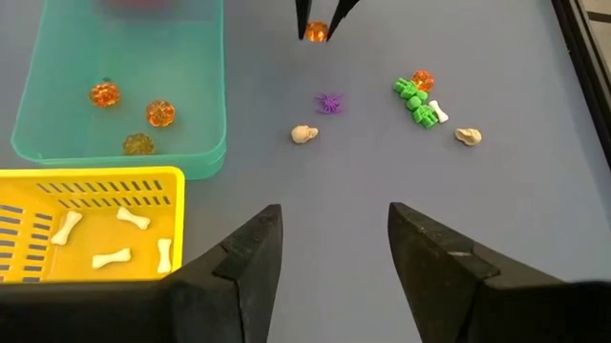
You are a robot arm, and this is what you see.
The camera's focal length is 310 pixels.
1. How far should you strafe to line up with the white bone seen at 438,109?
Estimate: 126 mm right.
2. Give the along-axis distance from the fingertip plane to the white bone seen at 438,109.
Approx. 221 mm.
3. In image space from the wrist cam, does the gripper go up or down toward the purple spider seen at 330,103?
Go up to aim at the purple spider seen at 330,103.
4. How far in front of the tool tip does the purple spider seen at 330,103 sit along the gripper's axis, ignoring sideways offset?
Estimated 209 mm.
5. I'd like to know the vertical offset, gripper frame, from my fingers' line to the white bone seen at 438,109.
6 mm up.
